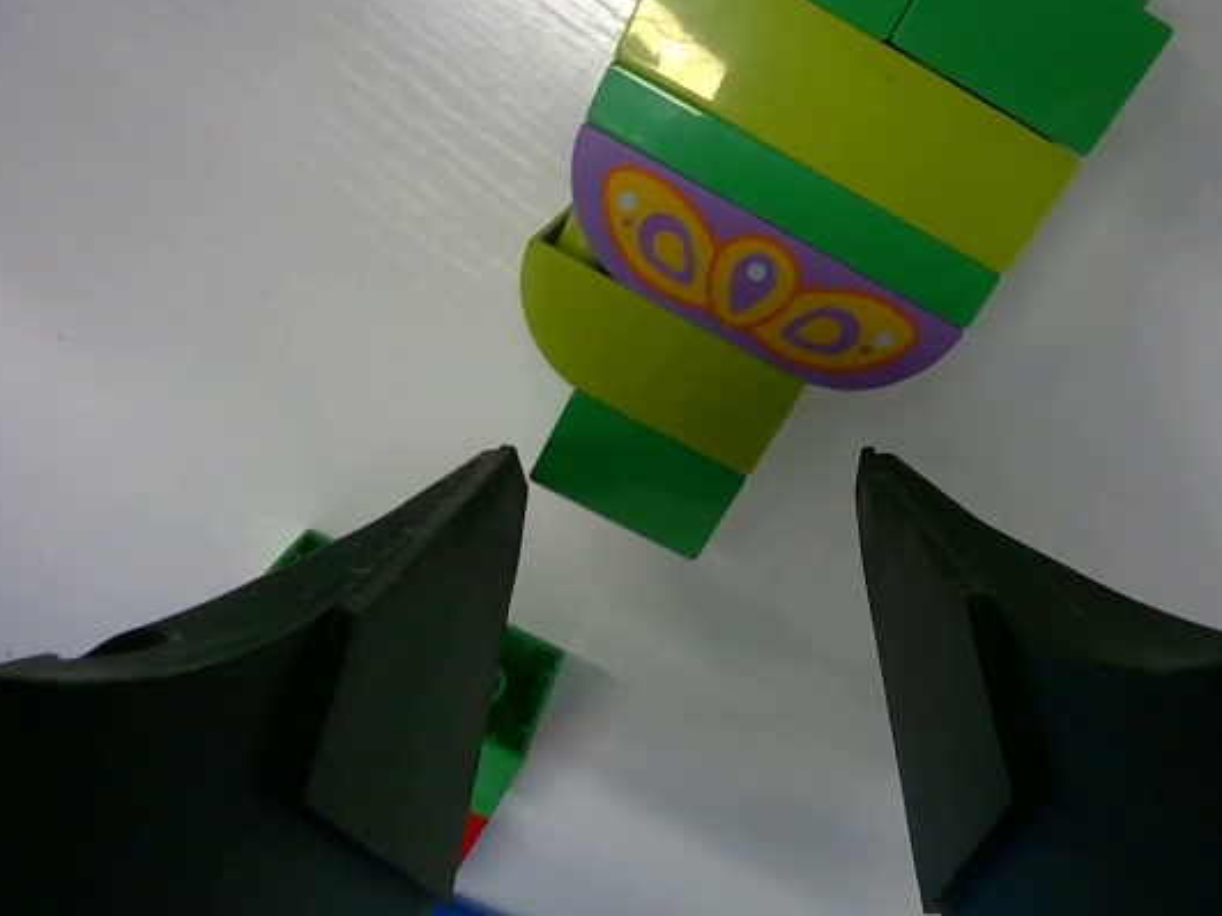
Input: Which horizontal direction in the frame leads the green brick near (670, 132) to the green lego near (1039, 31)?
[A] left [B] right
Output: [B]
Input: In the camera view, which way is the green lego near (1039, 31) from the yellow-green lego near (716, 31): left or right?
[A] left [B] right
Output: [B]
